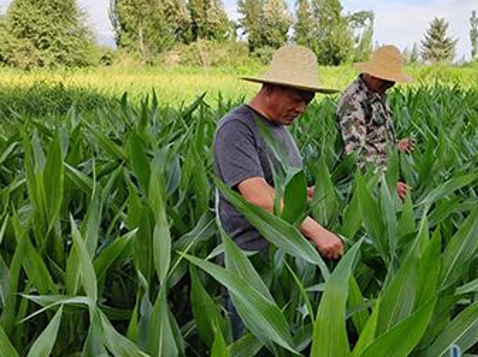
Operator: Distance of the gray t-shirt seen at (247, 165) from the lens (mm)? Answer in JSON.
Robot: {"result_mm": 2756}
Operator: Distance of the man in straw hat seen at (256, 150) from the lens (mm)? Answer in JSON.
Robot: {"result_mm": 2814}
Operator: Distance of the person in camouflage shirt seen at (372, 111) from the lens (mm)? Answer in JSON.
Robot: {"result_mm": 4613}
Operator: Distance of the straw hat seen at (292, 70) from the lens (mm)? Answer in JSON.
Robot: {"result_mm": 2801}
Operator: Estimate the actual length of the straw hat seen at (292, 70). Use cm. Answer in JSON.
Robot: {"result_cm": 38.7}
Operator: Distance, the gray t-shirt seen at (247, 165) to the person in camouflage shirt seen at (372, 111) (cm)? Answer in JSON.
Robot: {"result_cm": 198.6}
